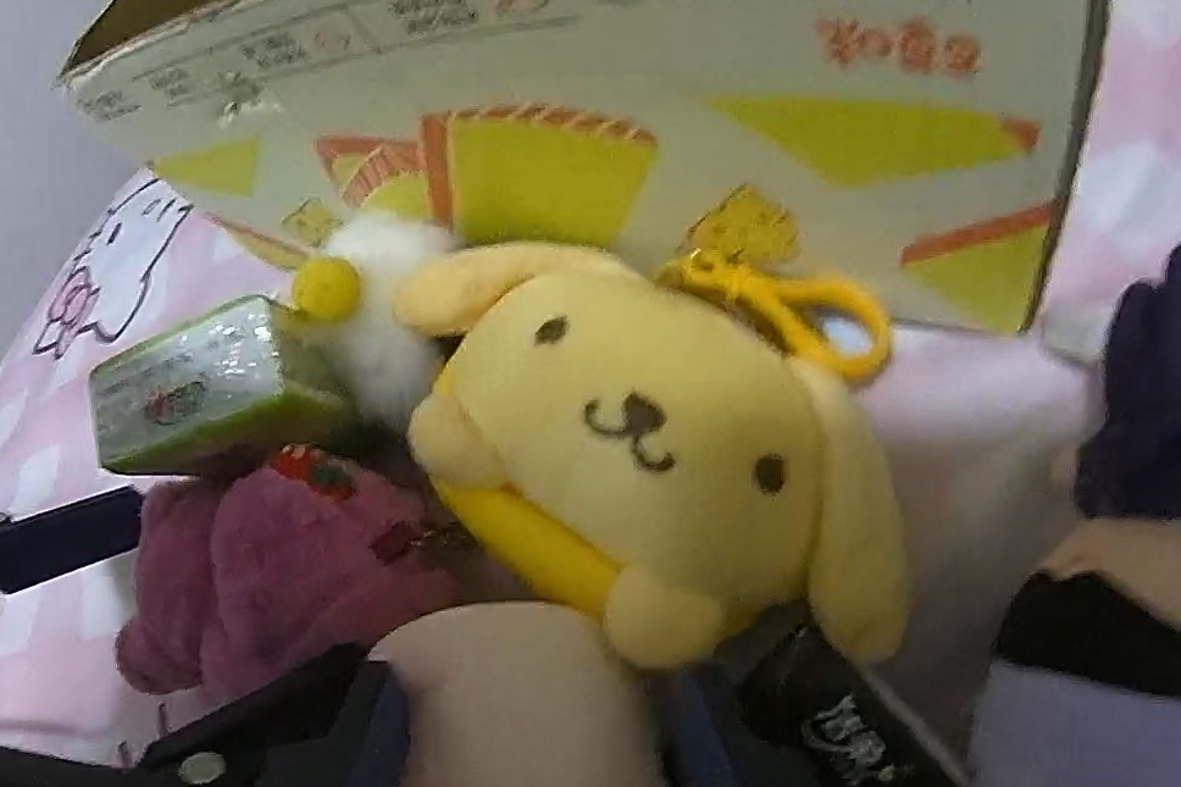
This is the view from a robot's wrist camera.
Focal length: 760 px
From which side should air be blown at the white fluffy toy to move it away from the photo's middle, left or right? right
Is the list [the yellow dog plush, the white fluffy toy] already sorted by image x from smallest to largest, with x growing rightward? no
